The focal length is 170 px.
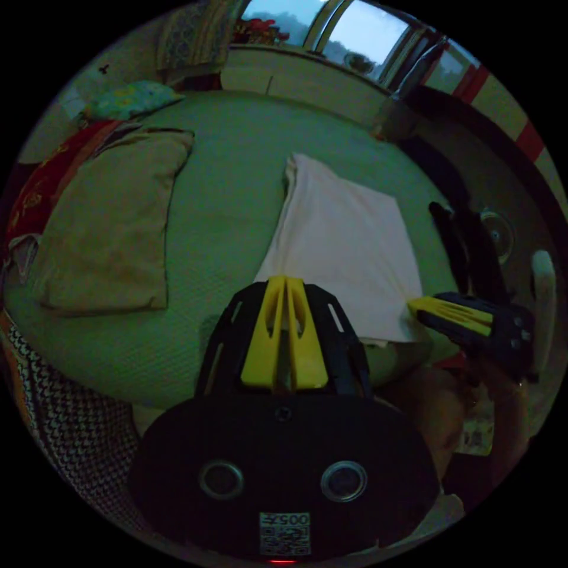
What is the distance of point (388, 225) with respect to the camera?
0.352 meters

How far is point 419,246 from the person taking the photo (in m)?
0.375

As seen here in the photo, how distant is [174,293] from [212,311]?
6.5 cm

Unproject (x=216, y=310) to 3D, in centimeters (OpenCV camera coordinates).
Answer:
(-10.3, 3.1, 22.7)

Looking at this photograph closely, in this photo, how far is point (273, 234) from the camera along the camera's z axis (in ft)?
0.919

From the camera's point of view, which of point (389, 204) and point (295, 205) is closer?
point (295, 205)

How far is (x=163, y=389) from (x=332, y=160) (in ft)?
2.302

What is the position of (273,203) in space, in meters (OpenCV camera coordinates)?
(-0.026, -0.169, 0.299)

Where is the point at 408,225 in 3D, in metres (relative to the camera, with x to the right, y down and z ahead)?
(0.363, -0.191, 0.397)

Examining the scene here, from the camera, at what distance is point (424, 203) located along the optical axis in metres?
0.543

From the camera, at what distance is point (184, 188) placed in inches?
10.10

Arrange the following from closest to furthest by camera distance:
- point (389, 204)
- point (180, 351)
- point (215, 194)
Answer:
point (180, 351) → point (215, 194) → point (389, 204)

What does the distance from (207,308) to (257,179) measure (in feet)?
0.919

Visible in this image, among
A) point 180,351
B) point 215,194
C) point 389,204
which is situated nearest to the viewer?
point 180,351

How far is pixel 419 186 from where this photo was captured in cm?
65.1

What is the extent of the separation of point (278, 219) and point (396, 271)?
26.2cm

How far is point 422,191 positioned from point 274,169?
84.4 cm

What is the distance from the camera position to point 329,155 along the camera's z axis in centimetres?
43.8

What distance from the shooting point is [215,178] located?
0.281m

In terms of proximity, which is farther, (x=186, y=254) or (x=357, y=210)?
(x=357, y=210)

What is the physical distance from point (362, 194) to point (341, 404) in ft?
1.533

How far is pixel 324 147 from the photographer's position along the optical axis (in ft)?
1.515
